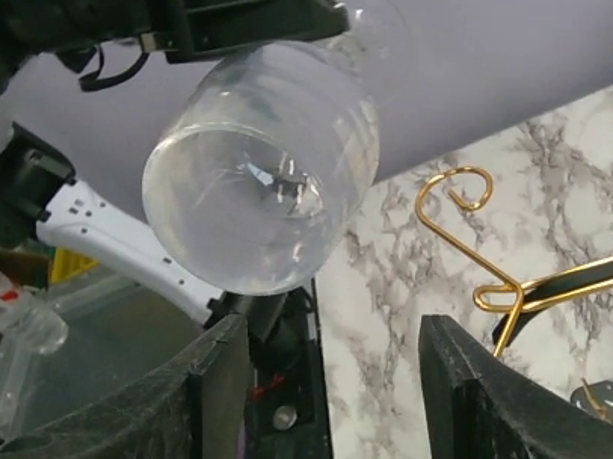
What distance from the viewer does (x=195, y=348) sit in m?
0.12

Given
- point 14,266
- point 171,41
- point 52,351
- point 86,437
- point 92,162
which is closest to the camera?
point 86,437

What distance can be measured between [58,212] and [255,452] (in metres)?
0.33

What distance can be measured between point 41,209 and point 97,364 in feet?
1.20

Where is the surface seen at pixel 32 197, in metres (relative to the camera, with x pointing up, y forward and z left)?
(0.031, 0.604, 0.265)

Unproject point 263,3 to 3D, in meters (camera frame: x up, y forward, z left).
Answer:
(0.115, 0.310, 0.021)

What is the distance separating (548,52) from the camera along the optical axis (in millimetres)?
790

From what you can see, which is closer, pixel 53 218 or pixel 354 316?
pixel 53 218

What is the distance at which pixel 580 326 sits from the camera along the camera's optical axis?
0.58 metres

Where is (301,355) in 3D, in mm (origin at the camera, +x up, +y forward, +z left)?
(-153, 723, 5)

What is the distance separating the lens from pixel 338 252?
82.0 centimetres

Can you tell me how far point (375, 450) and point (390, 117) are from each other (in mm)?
464

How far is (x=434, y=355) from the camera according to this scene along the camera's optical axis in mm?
120

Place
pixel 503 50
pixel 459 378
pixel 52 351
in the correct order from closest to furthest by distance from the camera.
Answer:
pixel 459 378 → pixel 503 50 → pixel 52 351

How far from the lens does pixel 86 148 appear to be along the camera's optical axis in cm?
86.4

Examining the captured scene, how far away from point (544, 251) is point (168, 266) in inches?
16.36

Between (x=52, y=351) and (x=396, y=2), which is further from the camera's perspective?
(x=52, y=351)

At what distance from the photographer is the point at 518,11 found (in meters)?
0.75

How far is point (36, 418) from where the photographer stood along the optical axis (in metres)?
0.88

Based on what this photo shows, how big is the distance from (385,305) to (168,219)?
0.56 metres

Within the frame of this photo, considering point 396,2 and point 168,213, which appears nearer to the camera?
point 168,213

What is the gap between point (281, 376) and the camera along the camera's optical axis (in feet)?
2.35

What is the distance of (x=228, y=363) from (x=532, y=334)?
21.60 inches
